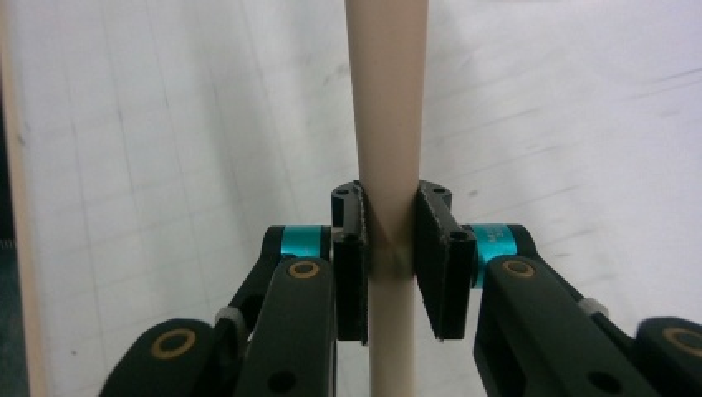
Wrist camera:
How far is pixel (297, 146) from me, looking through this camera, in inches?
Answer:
6.6 in
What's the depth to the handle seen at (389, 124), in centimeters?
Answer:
8.1 cm
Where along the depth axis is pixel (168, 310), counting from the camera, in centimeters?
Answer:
15.4 cm
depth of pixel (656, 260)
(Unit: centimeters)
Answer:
14.9 cm
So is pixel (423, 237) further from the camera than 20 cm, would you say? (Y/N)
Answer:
N
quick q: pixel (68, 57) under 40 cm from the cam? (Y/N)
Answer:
Y
